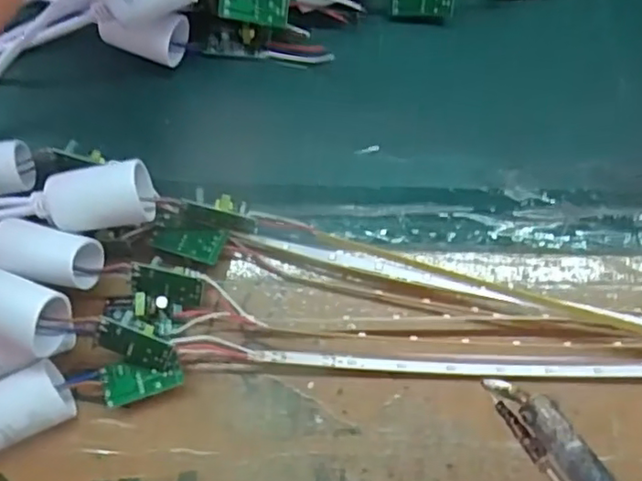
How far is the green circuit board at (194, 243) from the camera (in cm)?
32.7
